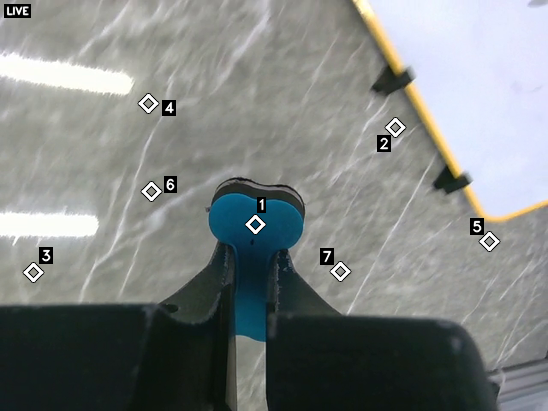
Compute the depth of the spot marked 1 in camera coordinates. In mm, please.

The camera is 125 millimeters from the spot marked 1.

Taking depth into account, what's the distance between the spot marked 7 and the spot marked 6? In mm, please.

roughly 228 millimeters

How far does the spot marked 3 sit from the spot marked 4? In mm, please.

Around 168 millimeters, point to point.

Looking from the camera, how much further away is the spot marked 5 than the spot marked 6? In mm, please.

By about 187 millimeters.

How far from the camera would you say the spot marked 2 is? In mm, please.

The camera is 368 millimeters from the spot marked 2.

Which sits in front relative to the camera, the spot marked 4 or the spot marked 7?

The spot marked 4, it seems.

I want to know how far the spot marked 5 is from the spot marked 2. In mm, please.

It's about 250 millimeters.

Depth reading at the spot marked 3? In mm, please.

274 millimeters, roughly.

